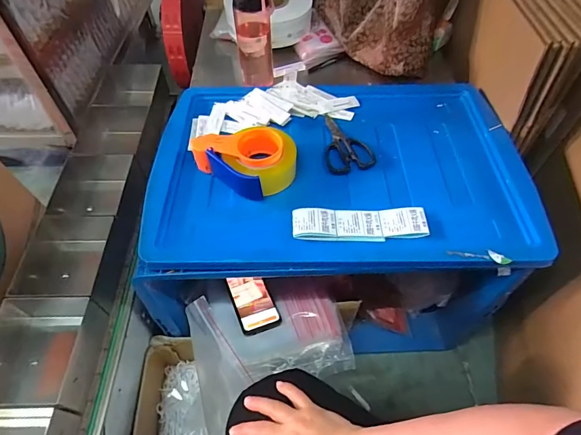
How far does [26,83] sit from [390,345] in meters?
1.121

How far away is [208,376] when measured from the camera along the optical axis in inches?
25.07

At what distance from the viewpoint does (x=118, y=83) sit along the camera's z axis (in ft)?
3.249

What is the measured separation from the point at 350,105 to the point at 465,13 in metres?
0.413

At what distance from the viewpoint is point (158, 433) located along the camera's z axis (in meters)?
0.754

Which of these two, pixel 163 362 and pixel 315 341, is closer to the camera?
pixel 315 341

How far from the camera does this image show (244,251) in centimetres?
58.1

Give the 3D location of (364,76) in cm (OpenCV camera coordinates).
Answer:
(18.2, -34.9, 93.1)

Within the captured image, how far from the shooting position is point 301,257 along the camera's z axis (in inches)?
22.13

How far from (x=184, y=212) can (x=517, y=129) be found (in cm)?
65.4

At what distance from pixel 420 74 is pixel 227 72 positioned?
0.509 metres

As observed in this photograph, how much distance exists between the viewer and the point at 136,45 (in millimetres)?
1895

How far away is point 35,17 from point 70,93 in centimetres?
21.4

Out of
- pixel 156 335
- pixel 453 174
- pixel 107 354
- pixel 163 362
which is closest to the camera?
pixel 107 354

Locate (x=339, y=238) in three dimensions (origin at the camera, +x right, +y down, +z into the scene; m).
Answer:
(0.076, 0.033, 0.589)

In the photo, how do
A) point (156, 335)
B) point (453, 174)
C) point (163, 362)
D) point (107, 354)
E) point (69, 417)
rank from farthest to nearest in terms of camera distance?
point (163, 362), point (156, 335), point (453, 174), point (107, 354), point (69, 417)

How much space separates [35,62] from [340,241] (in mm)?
913

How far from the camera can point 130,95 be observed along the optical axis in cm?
102.3

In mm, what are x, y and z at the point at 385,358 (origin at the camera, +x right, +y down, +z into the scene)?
(227, 337, 903)

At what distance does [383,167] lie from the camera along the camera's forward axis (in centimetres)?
69.5

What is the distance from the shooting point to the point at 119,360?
62.5cm

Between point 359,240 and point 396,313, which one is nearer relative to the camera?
point 359,240

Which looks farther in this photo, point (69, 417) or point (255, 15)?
point (255, 15)
